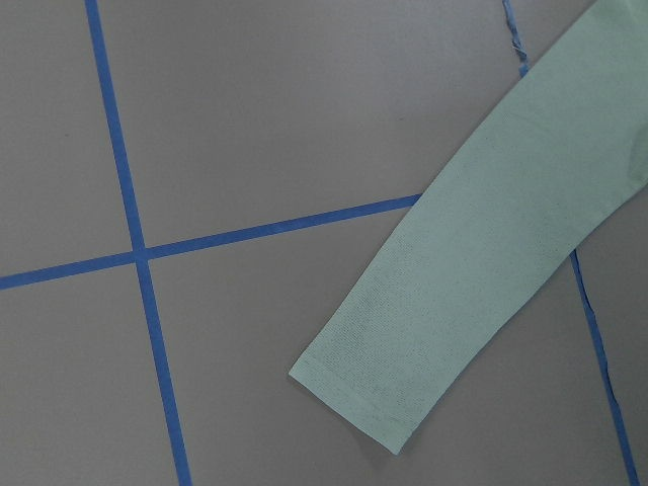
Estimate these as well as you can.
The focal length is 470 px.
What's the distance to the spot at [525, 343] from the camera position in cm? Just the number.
44.4
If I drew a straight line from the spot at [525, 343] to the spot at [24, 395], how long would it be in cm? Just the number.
43.3
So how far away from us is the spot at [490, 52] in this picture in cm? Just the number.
47.8
